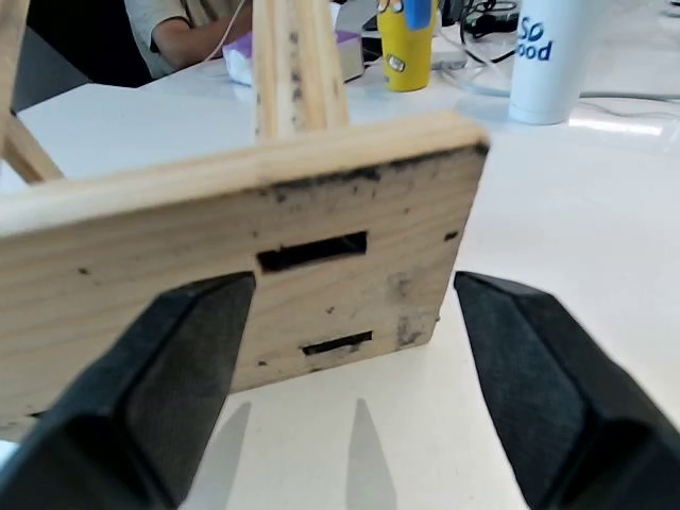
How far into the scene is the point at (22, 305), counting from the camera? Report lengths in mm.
99 mm

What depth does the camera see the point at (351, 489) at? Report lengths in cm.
14.4 cm

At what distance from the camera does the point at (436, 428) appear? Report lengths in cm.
15.8 cm

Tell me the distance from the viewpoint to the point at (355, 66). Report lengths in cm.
54.2 cm

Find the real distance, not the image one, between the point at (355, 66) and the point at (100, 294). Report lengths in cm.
57.1 cm

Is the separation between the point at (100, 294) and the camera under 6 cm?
No

